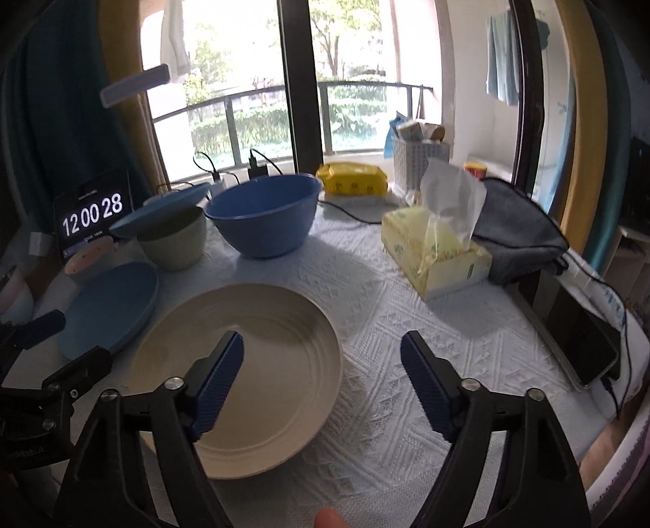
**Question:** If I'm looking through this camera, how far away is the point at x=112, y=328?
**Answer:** About 0.233 meters

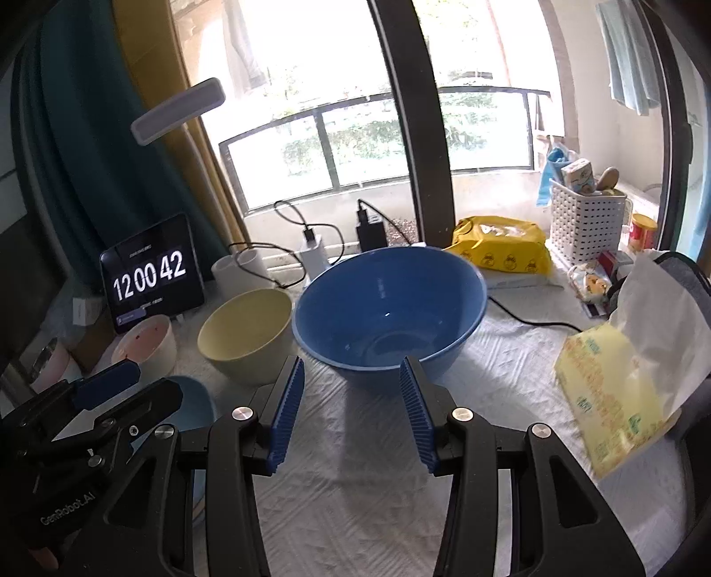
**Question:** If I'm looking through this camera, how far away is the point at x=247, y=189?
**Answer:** About 1.924 meters

